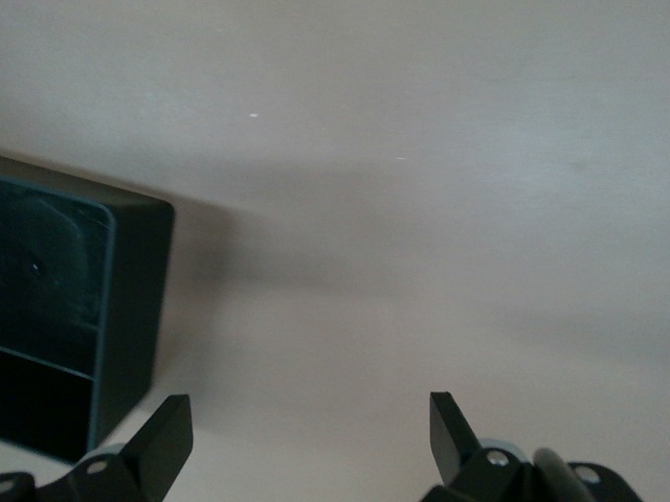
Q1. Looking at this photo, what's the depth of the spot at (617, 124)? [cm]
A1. 32.2

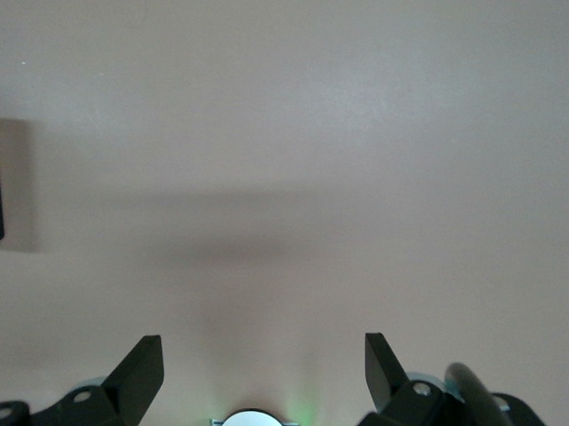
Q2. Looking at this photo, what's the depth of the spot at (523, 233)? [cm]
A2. 59.9

